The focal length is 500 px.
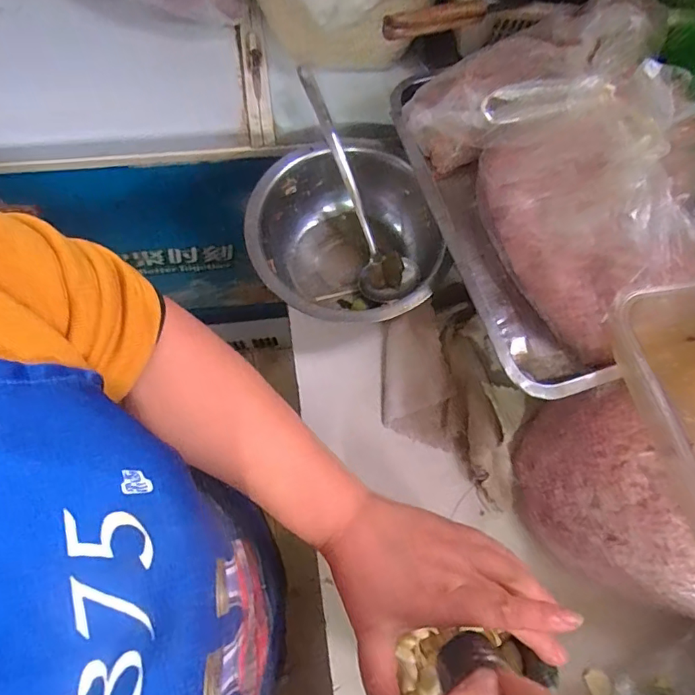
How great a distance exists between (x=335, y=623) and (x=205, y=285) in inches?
26.94

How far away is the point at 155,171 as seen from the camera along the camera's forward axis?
0.653 m

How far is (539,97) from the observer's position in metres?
0.411

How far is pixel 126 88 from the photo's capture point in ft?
2.536

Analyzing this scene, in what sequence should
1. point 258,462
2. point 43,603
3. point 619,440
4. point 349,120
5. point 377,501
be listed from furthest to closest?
point 349,120, point 619,440, point 377,501, point 258,462, point 43,603

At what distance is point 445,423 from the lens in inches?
21.60

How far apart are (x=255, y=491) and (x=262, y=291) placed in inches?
29.10

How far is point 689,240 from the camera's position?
422 mm

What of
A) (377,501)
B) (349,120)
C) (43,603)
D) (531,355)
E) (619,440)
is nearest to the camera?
(43,603)

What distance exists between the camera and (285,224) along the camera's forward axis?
599mm

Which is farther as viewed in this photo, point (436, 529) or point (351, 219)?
point (351, 219)

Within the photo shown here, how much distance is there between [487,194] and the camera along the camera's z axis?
0.503 meters

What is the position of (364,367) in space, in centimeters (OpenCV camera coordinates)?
(2.0, 2.3, 57.8)

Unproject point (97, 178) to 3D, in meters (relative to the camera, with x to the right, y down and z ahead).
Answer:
(-0.323, -0.218, 0.650)

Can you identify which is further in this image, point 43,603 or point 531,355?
point 531,355

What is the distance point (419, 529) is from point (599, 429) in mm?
202

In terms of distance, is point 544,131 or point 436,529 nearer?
point 436,529

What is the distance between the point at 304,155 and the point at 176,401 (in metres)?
0.359

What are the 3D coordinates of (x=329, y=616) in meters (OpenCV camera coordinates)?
(-0.017, 0.259, 0.484)

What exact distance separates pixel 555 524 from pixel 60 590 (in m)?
0.436

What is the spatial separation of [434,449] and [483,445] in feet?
0.190

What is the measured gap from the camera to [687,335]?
1.439 feet

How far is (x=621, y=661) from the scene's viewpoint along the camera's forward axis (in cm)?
47.1
